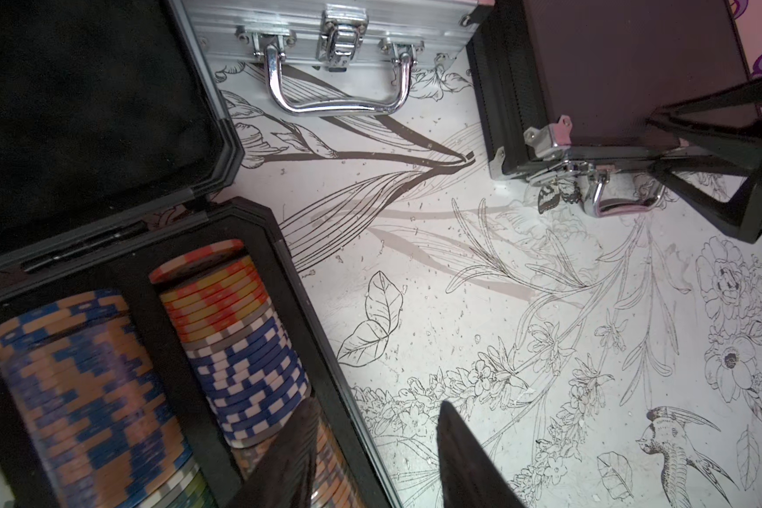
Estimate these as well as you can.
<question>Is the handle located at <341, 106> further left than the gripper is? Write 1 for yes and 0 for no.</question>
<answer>1</answer>
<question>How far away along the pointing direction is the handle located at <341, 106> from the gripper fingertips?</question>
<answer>about 17.4 centimetres</answer>
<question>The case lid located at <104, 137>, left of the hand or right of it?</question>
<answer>left</answer>
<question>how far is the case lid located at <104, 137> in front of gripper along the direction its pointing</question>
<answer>about 7.0 centimetres</answer>
